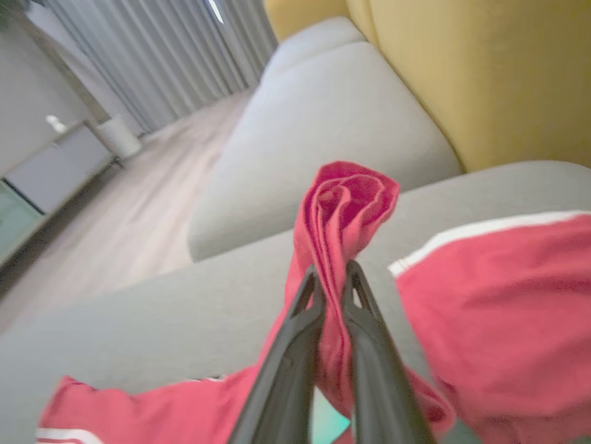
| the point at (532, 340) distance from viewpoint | 0.147 m |
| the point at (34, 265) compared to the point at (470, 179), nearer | the point at (470, 179) |
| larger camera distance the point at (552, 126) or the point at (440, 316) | the point at (552, 126) |
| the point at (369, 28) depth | 1.347 m |
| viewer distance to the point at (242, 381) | 0.242 m |
